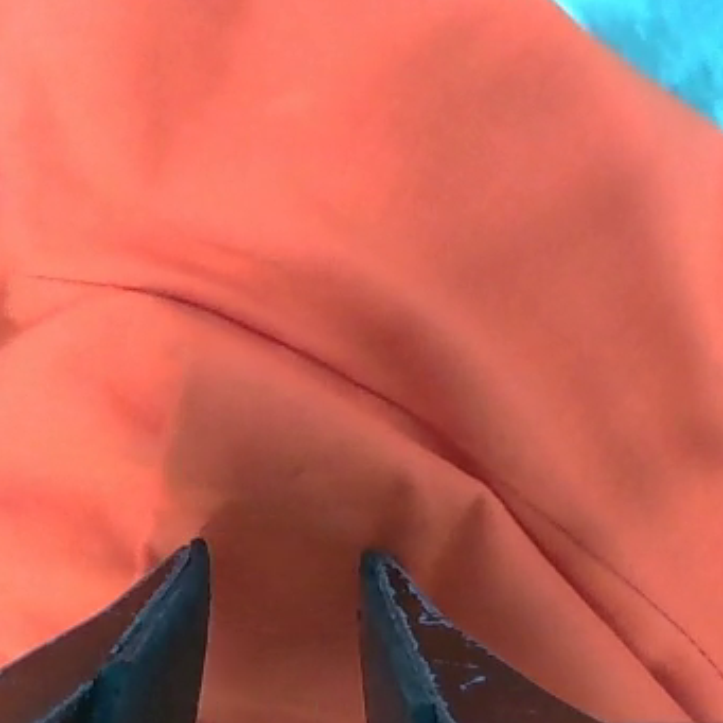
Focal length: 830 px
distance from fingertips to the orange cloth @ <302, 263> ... 2.1in
